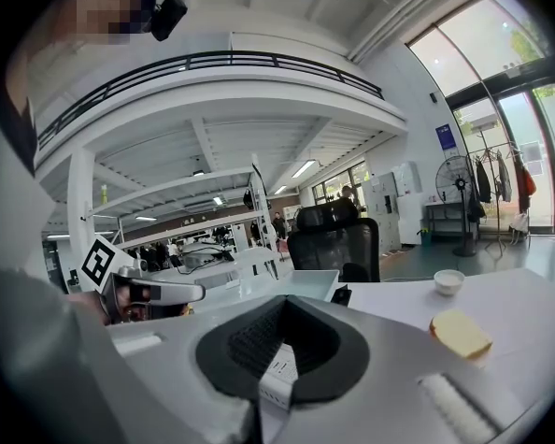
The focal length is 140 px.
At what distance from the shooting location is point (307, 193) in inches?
179.61

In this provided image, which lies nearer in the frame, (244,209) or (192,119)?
(192,119)

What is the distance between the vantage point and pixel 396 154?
240.6cm

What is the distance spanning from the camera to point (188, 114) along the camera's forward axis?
1170 millimetres

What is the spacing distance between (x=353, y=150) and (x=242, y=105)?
3447 mm

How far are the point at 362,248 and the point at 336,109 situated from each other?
74.69 inches

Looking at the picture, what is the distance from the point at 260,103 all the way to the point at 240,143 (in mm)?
1258

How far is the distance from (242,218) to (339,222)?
801 mm

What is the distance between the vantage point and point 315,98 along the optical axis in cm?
138.6

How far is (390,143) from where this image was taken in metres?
2.47

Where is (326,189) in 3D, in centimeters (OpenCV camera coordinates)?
(160.3, -108.4, 442.0)

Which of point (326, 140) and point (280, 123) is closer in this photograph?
point (280, 123)

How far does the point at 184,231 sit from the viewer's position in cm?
111.5

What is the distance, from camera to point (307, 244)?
79.6cm

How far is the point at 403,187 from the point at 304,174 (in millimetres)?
2736

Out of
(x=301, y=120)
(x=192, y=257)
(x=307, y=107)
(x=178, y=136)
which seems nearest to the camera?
(x=192, y=257)

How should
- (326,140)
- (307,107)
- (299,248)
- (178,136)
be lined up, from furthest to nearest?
(326,140), (178,136), (307,107), (299,248)

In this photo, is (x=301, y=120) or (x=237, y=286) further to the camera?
(x=301, y=120)

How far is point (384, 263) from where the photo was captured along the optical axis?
6.949 ft

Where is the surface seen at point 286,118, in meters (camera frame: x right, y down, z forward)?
(0.121, -1.648, 1.959)

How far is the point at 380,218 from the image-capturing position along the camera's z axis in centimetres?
281.8

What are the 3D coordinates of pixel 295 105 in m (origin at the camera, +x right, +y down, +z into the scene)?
(0.198, -1.399, 1.407)

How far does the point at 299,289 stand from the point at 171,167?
3370 millimetres
